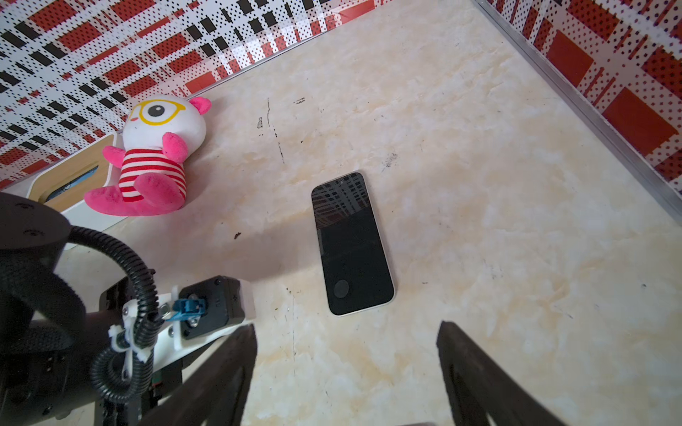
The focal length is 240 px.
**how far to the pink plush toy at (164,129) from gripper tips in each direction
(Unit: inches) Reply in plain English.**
The fingertips need to go 10.4 inches left, 1.2 inches up and 11.6 inches forward.

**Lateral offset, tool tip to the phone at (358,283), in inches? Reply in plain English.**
Just about 0.6 inches right.

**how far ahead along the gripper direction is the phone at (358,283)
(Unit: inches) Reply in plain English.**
I'd say 5.2 inches.

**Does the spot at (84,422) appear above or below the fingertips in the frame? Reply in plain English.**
In the frame, the spot at (84,422) is below the fingertips.

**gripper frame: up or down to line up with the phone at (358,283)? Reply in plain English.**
In gripper coordinates, pointing straight at the phone at (358,283) requires the gripper to move down.

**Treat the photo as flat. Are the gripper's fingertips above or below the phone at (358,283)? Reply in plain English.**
In the photo, the gripper's fingertips are below the phone at (358,283).

